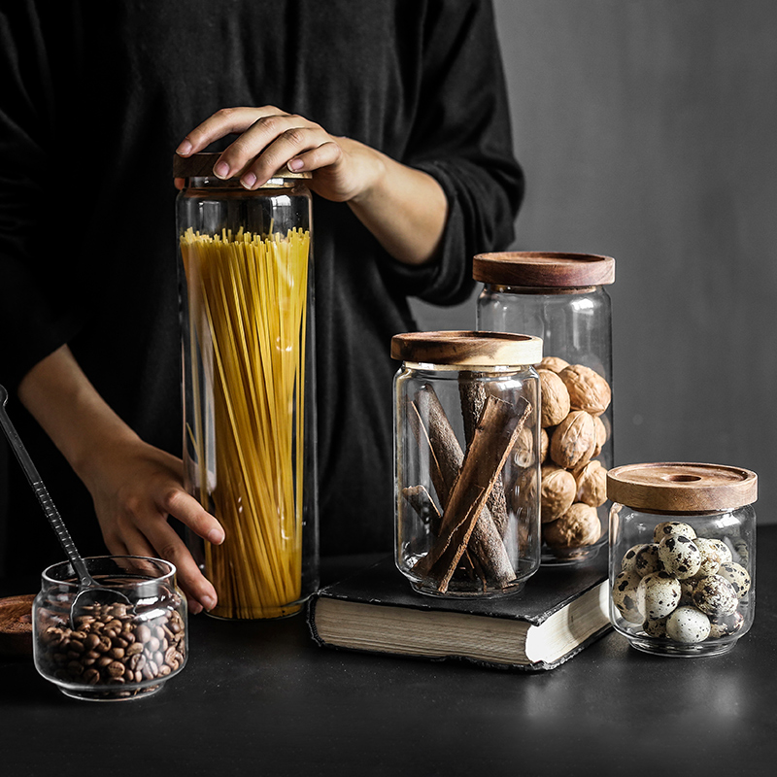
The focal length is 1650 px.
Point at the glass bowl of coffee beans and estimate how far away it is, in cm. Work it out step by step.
Pixel: (111, 629)
Opposite edges: (33, 649), (185, 610)
Span in the image = sqrt((185 - 33)^2 + (649 - 610)^2) = 157 px
Actual span: about 9.7 cm
Depth = focal length * actual span / span in the image = 1650 * 9.7 / 157 = 101.9 cm
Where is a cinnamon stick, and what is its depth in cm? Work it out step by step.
Pixel: (445, 481)
Opposite edges: (418, 393), (501, 586)
Span in the image = sqrt((501 - 418)^2 + (586 - 393)^2) = 210 px
Actual span: about 14.0 cm
Depth = focal length * actual span / span in the image = 1650 * 14.0 / 210 = 110.0 cm
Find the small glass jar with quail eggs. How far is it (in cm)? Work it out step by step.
Pixel: (683, 556)
Opposite edges: (681, 462), (685, 655)
Span in the image = sqrt((685 - 681)^2 + (655 - 462)^2) = 193 px
Actual span: about 12.5 cm
Depth = focal length * actual span / span in the image = 1650 * 12.5 / 193 = 106.9 cm
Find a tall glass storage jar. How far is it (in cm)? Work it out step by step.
Pixel: (252, 383)
Opposite edges: (217, 157), (263, 616)
Span in the image = sqrt((263 - 217)^2 + (616 - 157)^2) = 461 px
Actual span: about 32.3 cm
Depth = focal length * actual span / span in the image = 1650 * 32.3 / 461 = 115.6 cm
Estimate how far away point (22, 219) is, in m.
1.45
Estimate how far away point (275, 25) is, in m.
1.50
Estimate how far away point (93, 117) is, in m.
1.49
